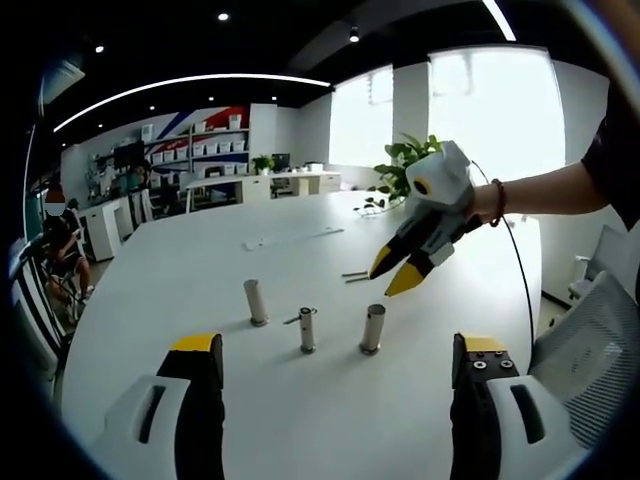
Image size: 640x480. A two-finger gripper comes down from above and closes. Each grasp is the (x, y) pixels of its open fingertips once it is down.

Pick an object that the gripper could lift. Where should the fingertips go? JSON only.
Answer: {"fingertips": [[240, 305], [270, 299]]}

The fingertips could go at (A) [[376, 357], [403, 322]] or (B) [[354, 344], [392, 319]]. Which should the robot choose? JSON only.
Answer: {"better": "B", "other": "slips"}

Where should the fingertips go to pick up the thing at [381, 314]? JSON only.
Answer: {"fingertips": [[358, 319], [388, 340]]}

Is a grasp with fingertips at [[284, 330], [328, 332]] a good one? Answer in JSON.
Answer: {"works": true}

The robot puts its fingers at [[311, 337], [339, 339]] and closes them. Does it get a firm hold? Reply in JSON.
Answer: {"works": false, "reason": "finger_hits_object"}

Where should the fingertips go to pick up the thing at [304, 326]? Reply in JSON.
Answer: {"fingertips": [[289, 343], [322, 321]]}

